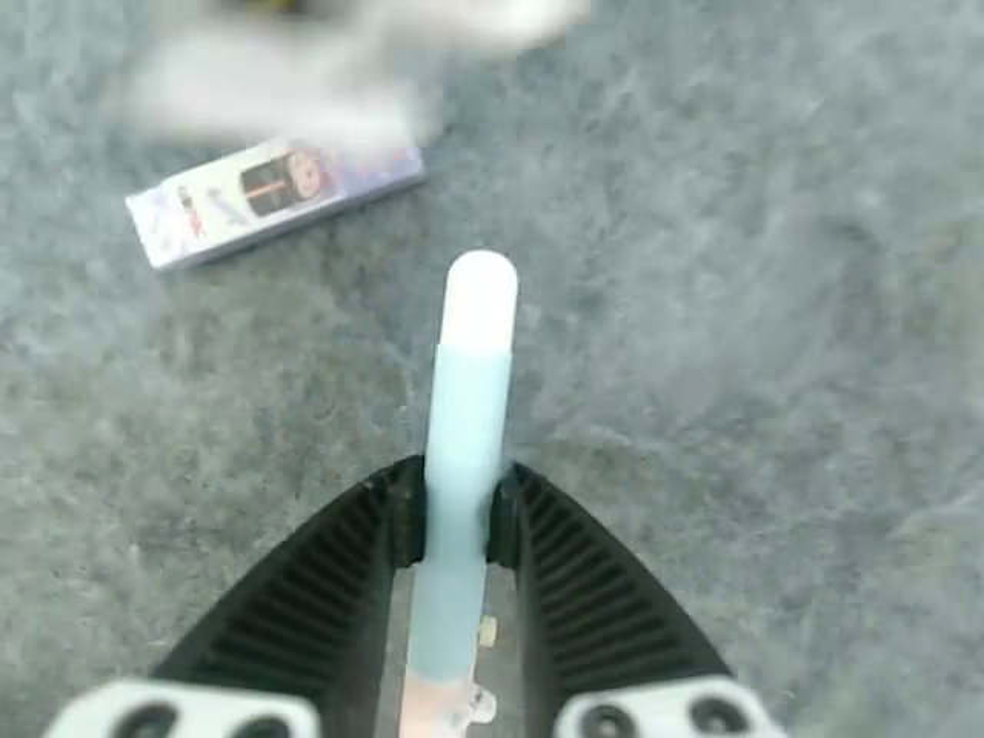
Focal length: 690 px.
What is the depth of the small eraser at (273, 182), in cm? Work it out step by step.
Actual size ≈ 2.0 cm
Edges: (261, 145), (290, 229)
Size in the image = √((290 − 261)² + (229 − 145)²) = 89 px
Distance = focal length × actual size / size in the image = 690 × 2.0 / 89 = 15.5 cm
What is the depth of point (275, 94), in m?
0.159
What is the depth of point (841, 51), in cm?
16.5
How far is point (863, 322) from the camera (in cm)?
17.1
